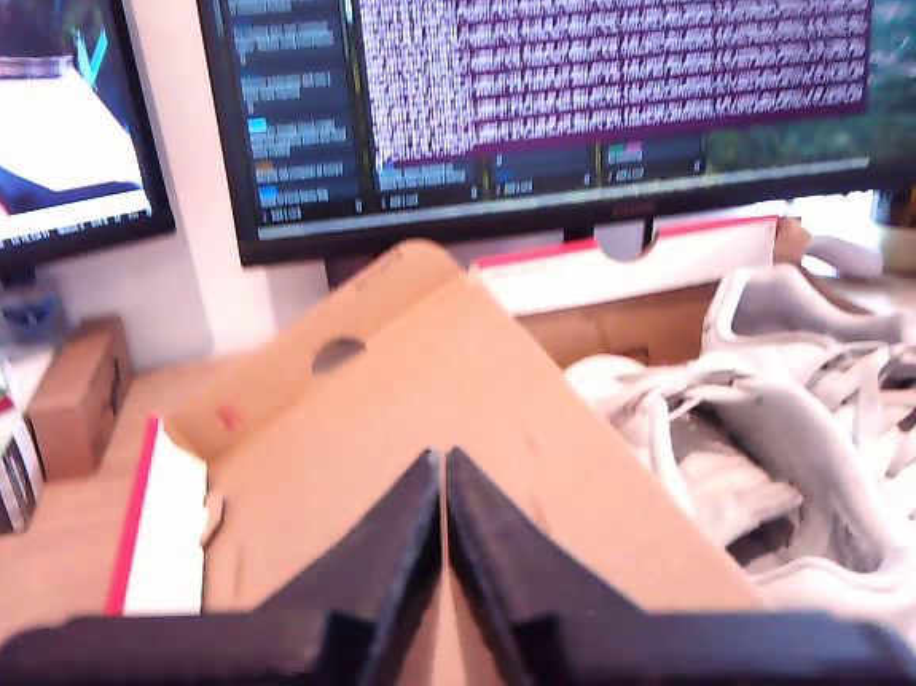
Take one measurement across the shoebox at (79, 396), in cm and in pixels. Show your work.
Real size ~ 5.8 cm
Edges: (41, 381), (116, 412)
Size in the image = sqrt((116 - 41)**2 + (412 - 381)**2) = 81 px
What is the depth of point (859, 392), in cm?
32.0
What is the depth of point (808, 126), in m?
0.510
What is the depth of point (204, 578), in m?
0.342
